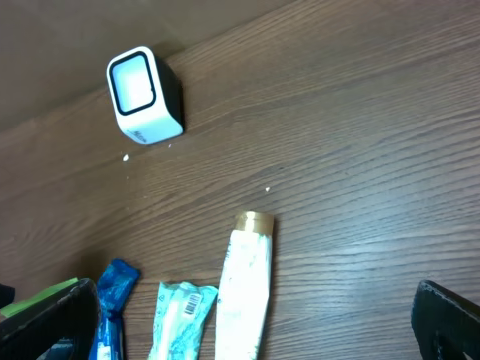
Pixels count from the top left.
What are the camera-frame x, y, z coordinates of the white barcode scanner, in inches? The axes are x forward, y left, z up.
(18.7, 6.3, 5.4)
Estimate the offset from the camera to the teal packet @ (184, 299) in inches, expressed along x forward, y left, z up.
(16.0, 3.4, -6.0)
Estimate the camera-relative 3D coordinates of the white tube. Units: inches. Axes: x forward, y left, z up.
(14.7, 0.4, -4.8)
